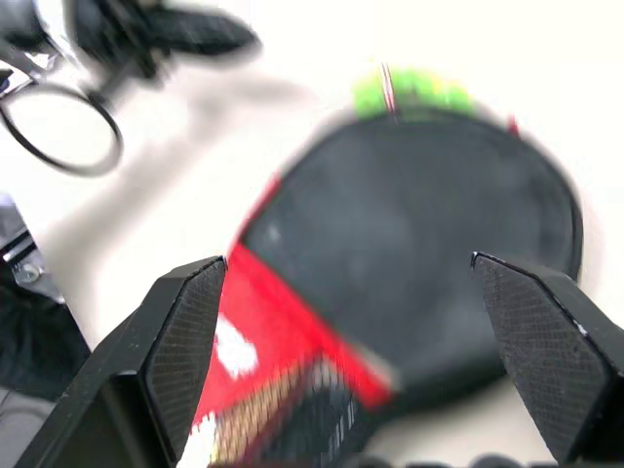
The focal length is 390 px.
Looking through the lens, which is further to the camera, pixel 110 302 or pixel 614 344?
pixel 110 302

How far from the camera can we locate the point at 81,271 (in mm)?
315

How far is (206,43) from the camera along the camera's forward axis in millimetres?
266

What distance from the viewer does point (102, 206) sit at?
35.0 centimetres

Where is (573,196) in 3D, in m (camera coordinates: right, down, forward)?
(0.154, -0.022, 0.219)

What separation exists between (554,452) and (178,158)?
34.7 centimetres

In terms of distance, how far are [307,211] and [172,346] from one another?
0.642 ft

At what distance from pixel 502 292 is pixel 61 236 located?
1.201 feet

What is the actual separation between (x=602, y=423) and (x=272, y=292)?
0.184 m

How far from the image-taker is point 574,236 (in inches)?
8.07

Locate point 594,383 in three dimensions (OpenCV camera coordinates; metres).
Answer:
(0.046, 0.024, 0.061)

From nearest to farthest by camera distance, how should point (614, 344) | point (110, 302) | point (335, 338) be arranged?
1. point (614, 344)
2. point (335, 338)
3. point (110, 302)

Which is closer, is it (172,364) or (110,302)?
(172,364)

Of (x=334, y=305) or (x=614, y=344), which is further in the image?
(x=334, y=305)

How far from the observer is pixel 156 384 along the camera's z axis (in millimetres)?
63

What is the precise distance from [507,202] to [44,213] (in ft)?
1.292

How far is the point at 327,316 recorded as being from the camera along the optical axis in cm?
21.9

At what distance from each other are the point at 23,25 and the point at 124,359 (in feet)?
1.024

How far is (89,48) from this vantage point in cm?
26.3

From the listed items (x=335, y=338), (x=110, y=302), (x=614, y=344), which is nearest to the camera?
(x=614, y=344)

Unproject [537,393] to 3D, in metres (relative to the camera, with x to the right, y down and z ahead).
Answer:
(0.046, 0.032, 0.076)

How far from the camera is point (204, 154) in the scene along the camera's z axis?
1.148ft

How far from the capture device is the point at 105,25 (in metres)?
0.251
